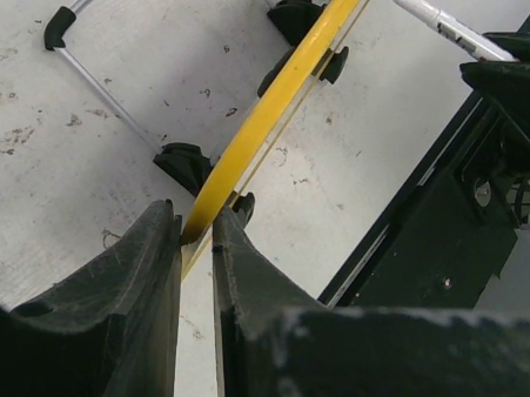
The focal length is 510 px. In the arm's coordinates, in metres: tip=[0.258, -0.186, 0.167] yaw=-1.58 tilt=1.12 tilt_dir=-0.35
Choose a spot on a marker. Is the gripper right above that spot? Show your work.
Marker: pixel (468, 39)
Spot straight below the gripper: (42, 215)
Gap right in the image ≈ 0.161 m
Gap up in the image ≈ 0.087 m
Image right, in the arm's axes = (cos(yaw), sin(yaw)) = (cos(-1.58), sin(-1.58)) = (-0.009, -1.000)
Image up, in the arm's axes = (-sin(yaw), cos(yaw)) = (1.000, -0.009)
Move = gap right * image right + gap up * image up = 0.161 * (-0.009, -1.000) + 0.087 * (1.000, -0.009) = (0.086, -0.162) m
New position = tip + move = (0.258, -0.186) + (0.086, -0.162) = (0.344, -0.348) m
Length of the move = sqrt(0.086^2 + (-0.162)^2) = 0.183 m
Lined up (within 0.02 m)? 0.183 >= 0.02, so no
